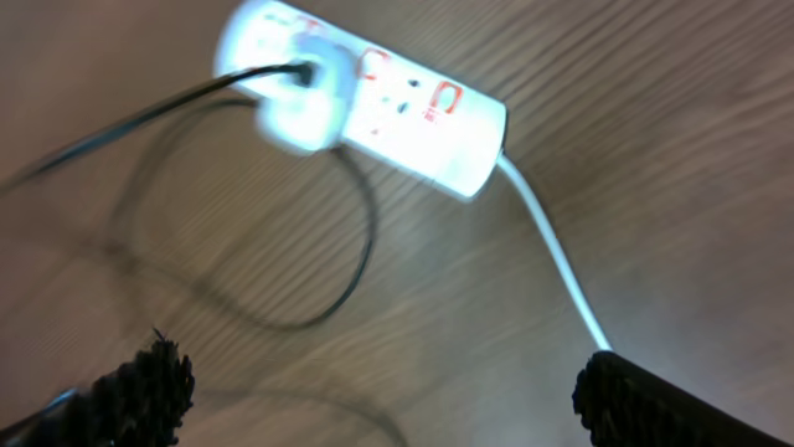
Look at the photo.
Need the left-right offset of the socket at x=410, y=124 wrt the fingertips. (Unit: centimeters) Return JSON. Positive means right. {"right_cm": 1.0}
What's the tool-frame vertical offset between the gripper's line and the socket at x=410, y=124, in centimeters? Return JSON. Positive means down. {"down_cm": -1.8}
